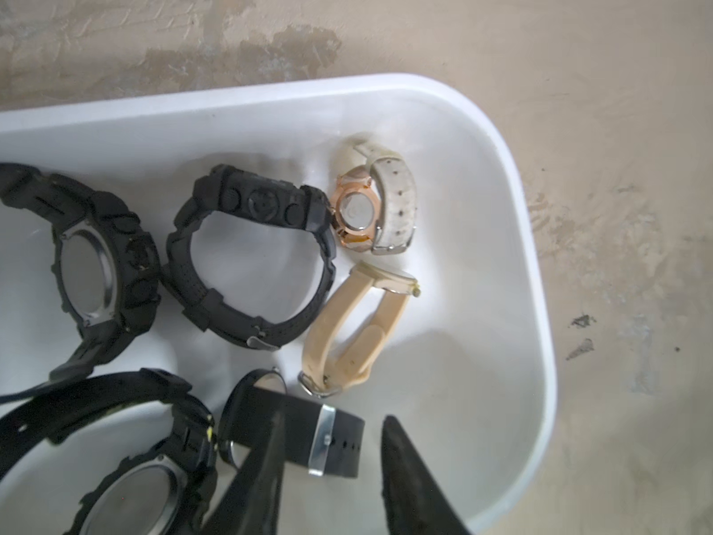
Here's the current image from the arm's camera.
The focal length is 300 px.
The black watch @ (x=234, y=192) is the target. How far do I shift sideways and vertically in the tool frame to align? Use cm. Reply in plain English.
The in-plane displacement from the gripper axis to the black watch @ (x=234, y=192) amounts to 3.6 centimeters to the left and 5.9 centimeters up.

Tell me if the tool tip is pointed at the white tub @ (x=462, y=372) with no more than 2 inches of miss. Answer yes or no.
No

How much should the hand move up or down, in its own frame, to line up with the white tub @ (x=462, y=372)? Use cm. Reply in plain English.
The up/down offset of the white tub @ (x=462, y=372) from the tool axis, in the gripper's frame, is 3.4 centimeters down.

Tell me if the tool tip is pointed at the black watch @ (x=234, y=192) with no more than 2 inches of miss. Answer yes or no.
No

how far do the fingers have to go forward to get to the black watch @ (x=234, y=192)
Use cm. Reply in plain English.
For the fingertips to be even with the black watch @ (x=234, y=192), the arm must advance 4.6 centimeters.

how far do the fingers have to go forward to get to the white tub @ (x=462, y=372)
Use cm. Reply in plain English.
In the pointing direction, the distance still to close between the jaws and the white tub @ (x=462, y=372) is 5.5 centimeters.

